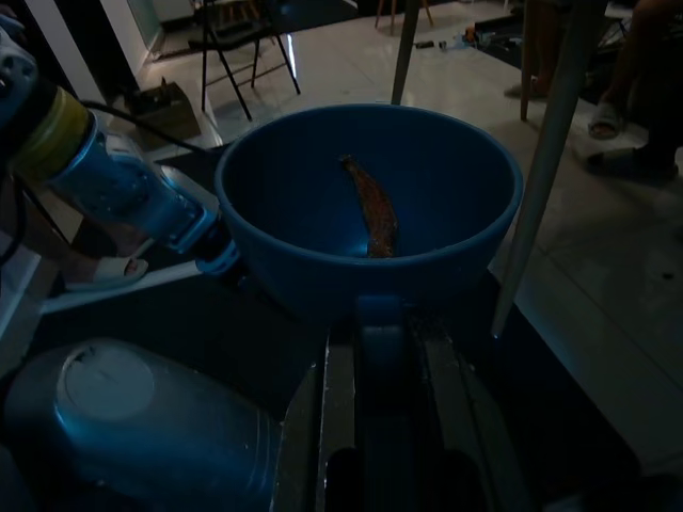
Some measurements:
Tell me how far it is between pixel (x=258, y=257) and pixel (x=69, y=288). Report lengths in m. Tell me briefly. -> That's roughly 1.417 meters.
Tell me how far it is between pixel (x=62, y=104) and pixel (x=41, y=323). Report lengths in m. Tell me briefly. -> That's roughly 1.188 meters.
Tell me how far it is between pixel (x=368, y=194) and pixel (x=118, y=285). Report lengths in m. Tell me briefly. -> That's roughly 1.289 meters.
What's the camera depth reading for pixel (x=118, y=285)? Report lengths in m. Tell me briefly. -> 1.261 meters.
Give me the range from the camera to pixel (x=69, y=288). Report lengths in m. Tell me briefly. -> 1.284 meters or so.
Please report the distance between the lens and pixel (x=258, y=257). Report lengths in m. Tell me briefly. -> About 0.110 meters.
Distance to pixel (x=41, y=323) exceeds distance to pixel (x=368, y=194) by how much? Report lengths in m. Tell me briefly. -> 1.053 meters.
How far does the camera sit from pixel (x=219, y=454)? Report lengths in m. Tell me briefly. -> That's 0.273 meters.
